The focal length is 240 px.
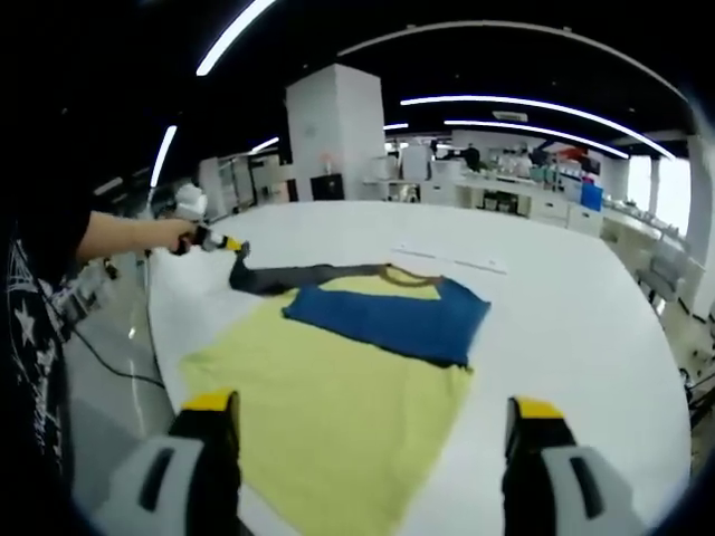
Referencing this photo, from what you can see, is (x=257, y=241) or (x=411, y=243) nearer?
(x=411, y=243)

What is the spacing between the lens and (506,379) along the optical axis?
22.7 centimetres

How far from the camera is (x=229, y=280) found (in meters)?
0.518

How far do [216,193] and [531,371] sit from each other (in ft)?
21.388

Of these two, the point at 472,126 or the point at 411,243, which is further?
the point at 472,126

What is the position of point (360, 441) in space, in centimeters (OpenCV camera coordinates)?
(-0.8, 14.8, 19.0)

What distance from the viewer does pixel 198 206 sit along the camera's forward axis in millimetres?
367

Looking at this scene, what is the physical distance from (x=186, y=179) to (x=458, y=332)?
6353mm

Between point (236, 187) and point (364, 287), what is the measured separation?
631.4 cm

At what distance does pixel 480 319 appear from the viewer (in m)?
0.319

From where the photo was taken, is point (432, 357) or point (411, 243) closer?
point (432, 357)

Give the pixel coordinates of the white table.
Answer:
[581, 335]

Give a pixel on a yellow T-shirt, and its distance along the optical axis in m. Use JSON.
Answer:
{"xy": [335, 392], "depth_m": 0.246}

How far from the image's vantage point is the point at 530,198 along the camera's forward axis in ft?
5.831

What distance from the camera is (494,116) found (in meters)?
4.174

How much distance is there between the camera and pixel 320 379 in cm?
26.4

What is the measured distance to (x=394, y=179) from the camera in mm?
2588

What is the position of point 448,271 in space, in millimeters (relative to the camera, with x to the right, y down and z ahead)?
(164, -32, 466)

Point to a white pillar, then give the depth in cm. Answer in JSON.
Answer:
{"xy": [335, 134], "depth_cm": 263.2}

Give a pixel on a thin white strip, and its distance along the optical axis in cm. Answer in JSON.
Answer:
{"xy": [447, 259], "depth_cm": 51.7}

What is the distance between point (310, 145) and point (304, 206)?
215.7cm
